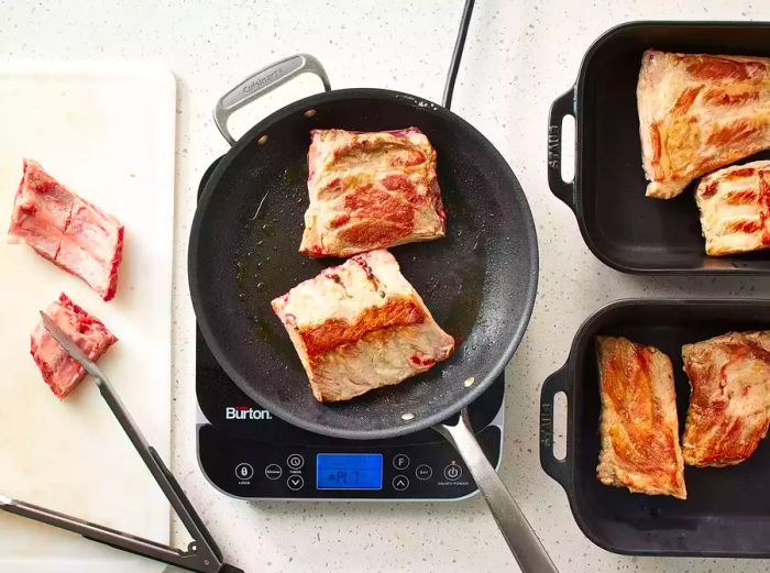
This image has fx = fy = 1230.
Next: overall length of the cooktop control panel @ column 321, row 459. Roughly is fine. Reply in plain English.

Roughly 281 millimetres at its longest.

Please estimate the real-world length of the tongs handle @ column 162, row 476, taking its longest visible dimension. Roughly is fine. Reply in plain English.

Best guess, 208 millimetres.

Width of the skillet handle @ column 498, row 499 please. Roughly is fine. Reply in plain English.

Something like 22 millimetres.

How far away from the viewer does the tongs handle @ column 162, row 476 sit? Roughly is fine. Reply in plain English.

Around 1141 millimetres.

